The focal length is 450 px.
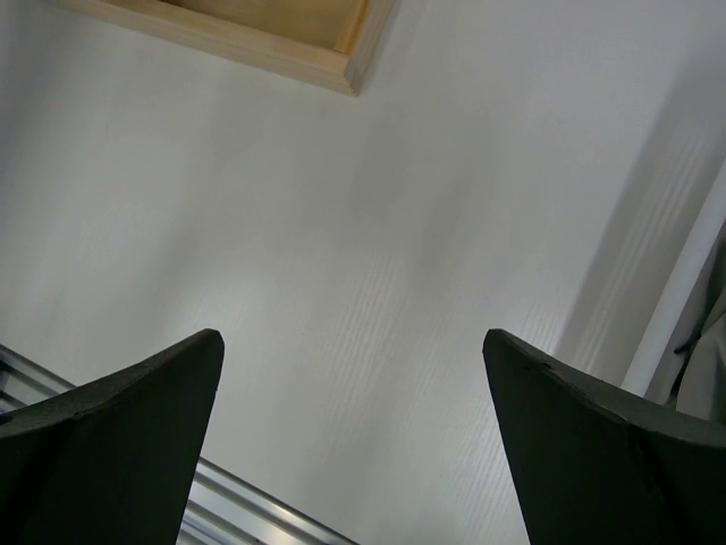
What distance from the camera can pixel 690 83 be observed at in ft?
1.171

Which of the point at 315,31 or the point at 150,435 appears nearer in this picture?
the point at 150,435

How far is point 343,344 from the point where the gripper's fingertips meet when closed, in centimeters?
27.1

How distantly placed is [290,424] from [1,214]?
0.418 m

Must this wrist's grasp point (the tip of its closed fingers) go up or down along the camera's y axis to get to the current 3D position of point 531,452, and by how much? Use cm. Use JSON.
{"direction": "down", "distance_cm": 2.4}

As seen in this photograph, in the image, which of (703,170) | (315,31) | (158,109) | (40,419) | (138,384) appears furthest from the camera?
(158,109)

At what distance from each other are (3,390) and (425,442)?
1.566 ft

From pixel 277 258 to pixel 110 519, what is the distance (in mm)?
357

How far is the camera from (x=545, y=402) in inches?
4.02

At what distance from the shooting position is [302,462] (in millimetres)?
422

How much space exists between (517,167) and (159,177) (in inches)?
14.08

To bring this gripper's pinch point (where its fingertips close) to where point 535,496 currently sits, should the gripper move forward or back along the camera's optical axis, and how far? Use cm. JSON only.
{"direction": "back", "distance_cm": 4.2}

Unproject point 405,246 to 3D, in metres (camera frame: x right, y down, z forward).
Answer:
(0.039, -0.027, 0.405)

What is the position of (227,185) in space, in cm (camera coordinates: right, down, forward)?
(-13.6, -9.1, 44.6)

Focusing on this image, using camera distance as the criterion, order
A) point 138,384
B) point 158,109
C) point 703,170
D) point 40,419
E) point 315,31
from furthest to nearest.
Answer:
point 158,109
point 315,31
point 703,170
point 138,384
point 40,419

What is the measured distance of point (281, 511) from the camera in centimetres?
42.5

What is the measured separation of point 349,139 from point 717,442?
39.3cm

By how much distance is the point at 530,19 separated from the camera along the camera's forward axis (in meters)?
0.386

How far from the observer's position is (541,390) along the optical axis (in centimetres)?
10.3

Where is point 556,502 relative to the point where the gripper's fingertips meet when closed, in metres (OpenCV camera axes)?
(0.046, 0.029, -0.053)

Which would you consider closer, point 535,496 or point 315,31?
point 535,496

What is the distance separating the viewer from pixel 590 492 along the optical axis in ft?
0.270

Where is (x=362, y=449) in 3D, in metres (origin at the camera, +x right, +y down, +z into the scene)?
(0.000, 0.159, 0.409)

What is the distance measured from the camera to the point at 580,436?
0.282 feet

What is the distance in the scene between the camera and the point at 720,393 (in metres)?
0.268

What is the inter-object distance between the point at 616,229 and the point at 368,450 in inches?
11.38
